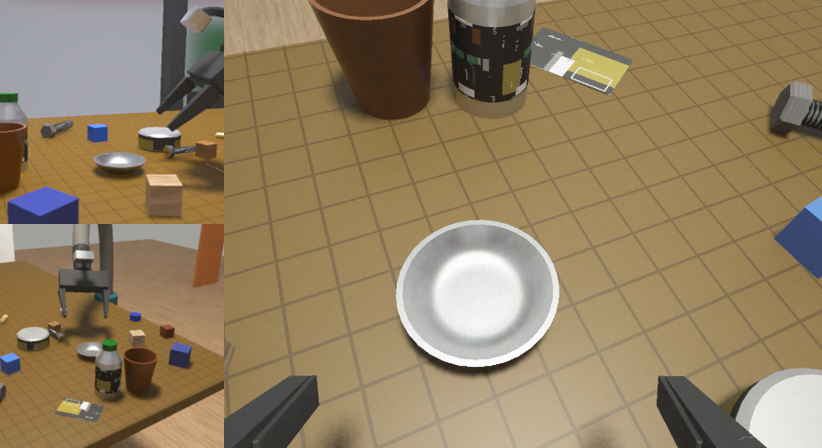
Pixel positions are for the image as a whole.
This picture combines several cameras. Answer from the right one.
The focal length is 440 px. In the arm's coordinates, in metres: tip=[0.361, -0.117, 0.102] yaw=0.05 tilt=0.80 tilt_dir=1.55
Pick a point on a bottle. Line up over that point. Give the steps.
Bottle: pixel (490, 54)
Spot straight below the gripper: (486, 436)
Error right in the image ≈ -0.007 m
Error up in the image ≈ 0.210 m
Image right, in the arm's axes = (cos(yaw), sin(yaw)) = (cos(0.05), sin(0.05)) = (0.999, 0.050)
Image up, in the arm's axes = (-sin(yaw), cos(yaw)) = (-0.050, 0.999)
Move = error right × image right + error up × image up = -0.007 × (0.999, 0.050) + 0.210 × (-0.050, 0.999) = (-0.017, 0.209) m
New position = tip + move = (0.361, -0.117) + (-0.017, 0.209) = (0.344, 0.092) m
Length of the move = √((-0.017)² + 0.209²) = 0.210 m
Already lined up (within 0.02 m)? 0.210 ≥ 0.02, so no
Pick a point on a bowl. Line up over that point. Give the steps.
Bowl: pixel (477, 293)
Spot straight below the gripper: (486, 436)
Error right in the image ≈ -0.008 m
Error up in the image ≈ 0.069 m
Image right, in the arm's axes = (cos(yaw), sin(yaw)) = (cos(0.05), sin(0.05)) = (0.999, 0.050)
Image up, in the arm's axes = (-sin(yaw), cos(yaw)) = (-0.050, 0.999)
Move = error right × image right + error up × image up = -0.008 × (0.999, 0.050) + 0.069 × (-0.050, 0.999) = (-0.011, 0.069) m
New position = tip + move = (0.361, -0.117) + (-0.011, 0.069) = (0.350, -0.048) m
Length of the move = √((-0.011)² + 0.069²) = 0.070 m
Already lined up (within 0.02 m)? 0.070 ≥ 0.02, so no
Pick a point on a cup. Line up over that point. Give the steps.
Cup: pixel (382, 51)
Spot straight below the gripper: (486, 436)
Error right in the image ≈ -0.069 m
Error up in the image ≈ 0.197 m
Image right, in the arm's axes = (cos(yaw), sin(yaw)) = (cos(0.05), sin(0.05)) = (0.999, 0.050)
Image up, in the arm's axes = (-sin(yaw), cos(yaw)) = (-0.050, 0.999)
Move = error right × image right + error up × image up = -0.069 × (0.999, 0.050) + 0.197 × (-0.050, 0.999) = (-0.079, 0.193) m
New position = tip + move = (0.361, -0.117) + (-0.079, 0.193) = (0.282, 0.076) m
Length of the move = √((-0.079)² + 0.193²) = 0.209 m
Already lined up (within 0.02 m)? 0.209 ≥ 0.02, so no
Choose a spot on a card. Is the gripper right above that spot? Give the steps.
Card: pixel (579, 60)
Spot straight below the gripper: (486, 436)
Error right in the image ≈ 0.064 m
Error up in the image ≈ 0.284 m
Image right, in the arm's axes = (cos(yaw), sin(yaw)) = (cos(0.05), sin(0.05)) = (0.999, 0.050)
Image up, in the arm's axes = (-sin(yaw), cos(yaw)) = (-0.050, 0.999)
Move = error right × image right + error up × image up = 0.064 × (0.999, 0.050) + 0.284 × (-0.050, 0.999) = (0.050, 0.287) m
New position = tip + move = (0.361, -0.117) + (0.050, 0.287) = (0.411, 0.170) m
Length of the move = √(0.050² + 0.287²) = 0.291 m
Lined up (within 0.02 m)? 0.291 ≥ 0.02, so no
